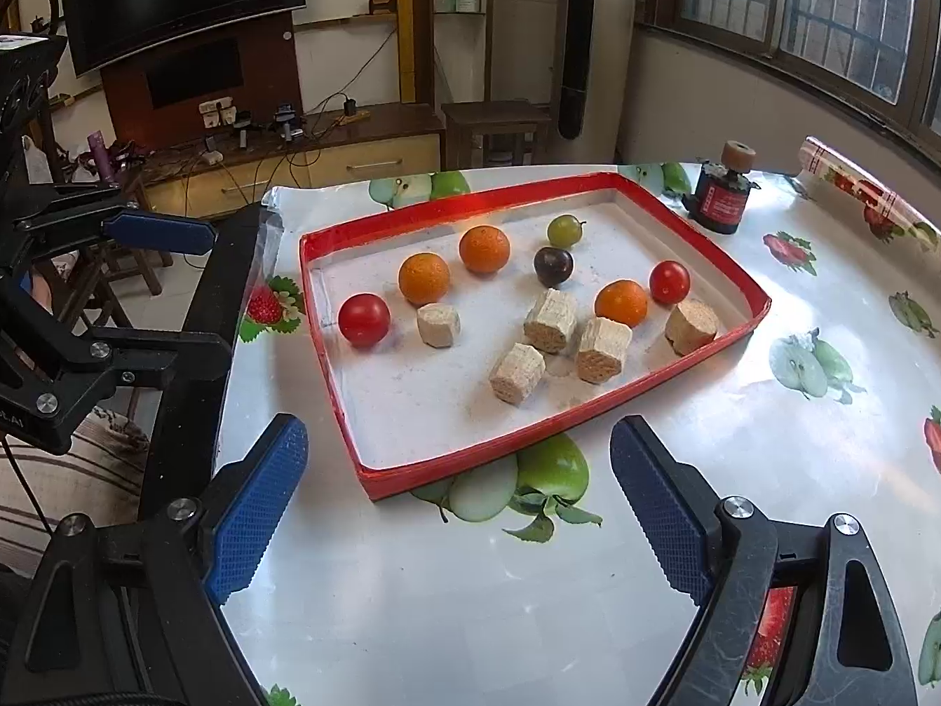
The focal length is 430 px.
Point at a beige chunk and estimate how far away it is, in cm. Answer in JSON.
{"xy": [603, 345], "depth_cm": 22.9}
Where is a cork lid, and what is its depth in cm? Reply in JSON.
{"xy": [739, 158], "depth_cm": 32.9}
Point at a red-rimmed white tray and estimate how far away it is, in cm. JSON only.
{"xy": [419, 414], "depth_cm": 22.7}
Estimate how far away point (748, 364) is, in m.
0.250
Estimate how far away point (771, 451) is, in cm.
19.7
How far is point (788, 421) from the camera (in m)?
0.211
